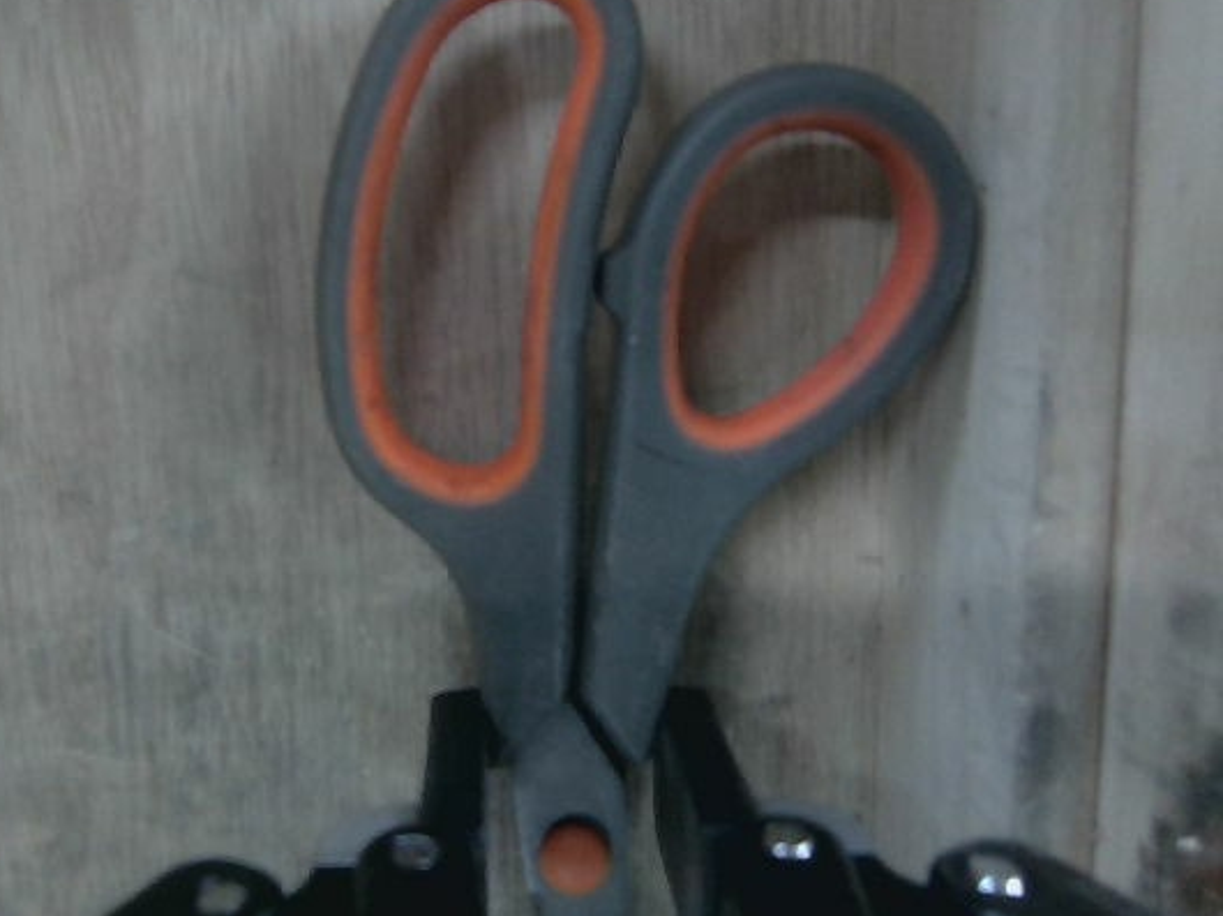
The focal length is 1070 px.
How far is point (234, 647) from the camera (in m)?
0.15
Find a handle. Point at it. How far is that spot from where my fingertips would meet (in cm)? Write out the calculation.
Where the fingertips would meet: pixel (569, 760), depth ≈ 16.0 cm
Handle: pixel (497, 520), depth ≈ 13.4 cm
Forward = object depth - fingertip depth = 13.4 - 16.0 = -2.6 cm
Right of the fingertips ≈ -1.1 cm
Down from the fingertips ≈ -4.0 cm
Total distance = √(forward² + right² + down²) = √((-2.6)² + (-1.1)² + (-4.0)²) = 4.9 cm
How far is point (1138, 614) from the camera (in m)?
0.12
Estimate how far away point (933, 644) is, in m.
0.14
